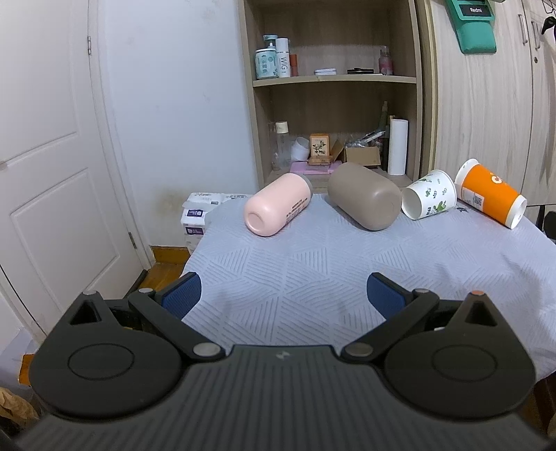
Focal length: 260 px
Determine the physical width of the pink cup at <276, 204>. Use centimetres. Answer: 6.1
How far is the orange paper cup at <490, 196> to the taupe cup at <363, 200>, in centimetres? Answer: 24.6
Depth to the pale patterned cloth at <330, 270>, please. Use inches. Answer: 11.5
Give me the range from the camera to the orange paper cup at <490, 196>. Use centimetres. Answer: 33.4
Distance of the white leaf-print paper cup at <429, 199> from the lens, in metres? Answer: 0.348
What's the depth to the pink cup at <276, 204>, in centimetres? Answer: 35.5
